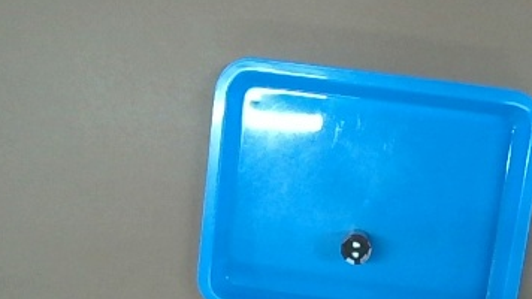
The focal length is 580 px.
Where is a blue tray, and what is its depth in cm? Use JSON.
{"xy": [326, 154], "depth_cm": 61.5}
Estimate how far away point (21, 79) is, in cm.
61.9
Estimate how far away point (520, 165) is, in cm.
58.7
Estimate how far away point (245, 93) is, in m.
0.608
